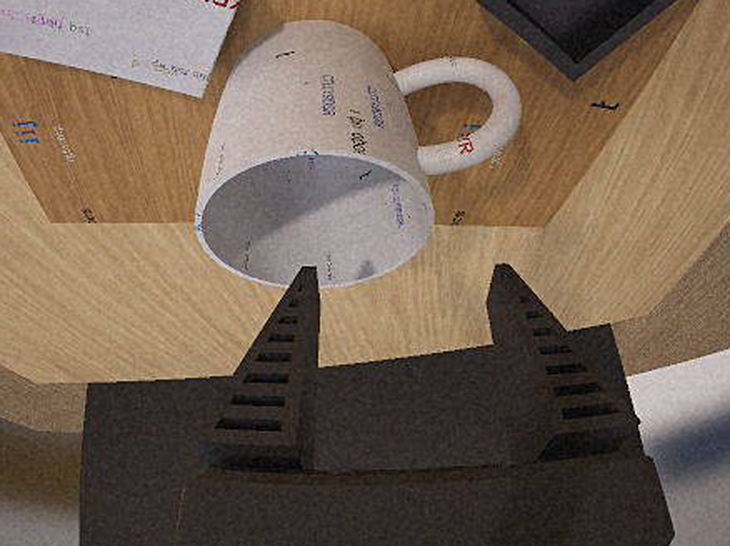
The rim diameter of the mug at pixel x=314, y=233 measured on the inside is 7.6cm.
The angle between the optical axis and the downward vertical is 61 deg.
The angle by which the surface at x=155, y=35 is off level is 0 deg.
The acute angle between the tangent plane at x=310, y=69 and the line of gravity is 3 deg.
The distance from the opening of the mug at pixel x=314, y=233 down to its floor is 7.4cm.
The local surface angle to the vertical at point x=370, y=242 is 1 deg.
